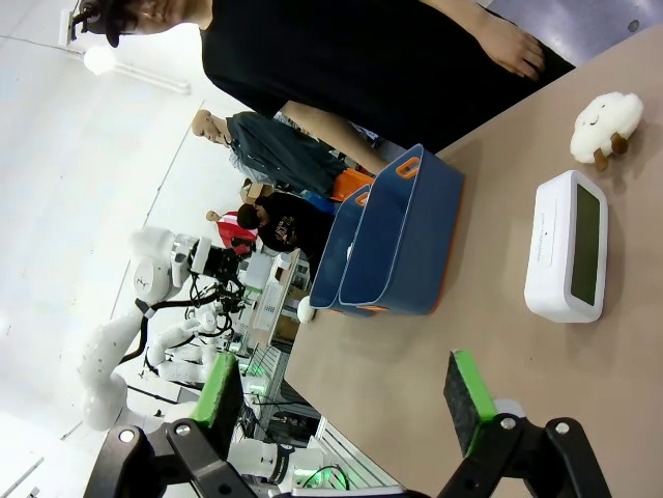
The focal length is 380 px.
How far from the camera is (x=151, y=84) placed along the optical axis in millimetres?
4378

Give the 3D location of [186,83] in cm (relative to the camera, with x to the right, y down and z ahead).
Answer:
(-196.0, -232.2, 445.5)

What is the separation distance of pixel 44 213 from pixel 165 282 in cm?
426.6

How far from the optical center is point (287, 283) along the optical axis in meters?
2.189

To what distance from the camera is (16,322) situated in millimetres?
3371

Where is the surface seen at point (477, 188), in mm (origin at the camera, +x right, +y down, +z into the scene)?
(229, -107, 560)

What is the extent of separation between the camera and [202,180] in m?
4.710

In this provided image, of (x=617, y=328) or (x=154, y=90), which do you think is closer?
(x=617, y=328)

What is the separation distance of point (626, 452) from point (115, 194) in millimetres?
4962

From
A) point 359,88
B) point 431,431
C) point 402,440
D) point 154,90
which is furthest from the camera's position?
point 154,90

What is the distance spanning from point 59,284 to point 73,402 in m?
1.454

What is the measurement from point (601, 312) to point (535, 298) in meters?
0.075

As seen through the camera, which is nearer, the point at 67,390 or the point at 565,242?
the point at 565,242

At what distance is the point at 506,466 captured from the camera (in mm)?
77

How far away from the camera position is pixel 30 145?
11.630 ft

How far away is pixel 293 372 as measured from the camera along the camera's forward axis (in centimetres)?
115.8

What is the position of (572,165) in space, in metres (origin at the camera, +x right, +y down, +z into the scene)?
(0.285, -0.107, 0.376)

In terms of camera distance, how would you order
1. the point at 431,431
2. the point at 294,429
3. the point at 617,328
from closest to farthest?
1. the point at 617,328
2. the point at 431,431
3. the point at 294,429

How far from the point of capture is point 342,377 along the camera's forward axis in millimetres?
789

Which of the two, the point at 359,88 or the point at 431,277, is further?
the point at 359,88

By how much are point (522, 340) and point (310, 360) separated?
0.754m

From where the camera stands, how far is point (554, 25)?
1.589 m

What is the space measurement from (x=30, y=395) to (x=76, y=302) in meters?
1.412
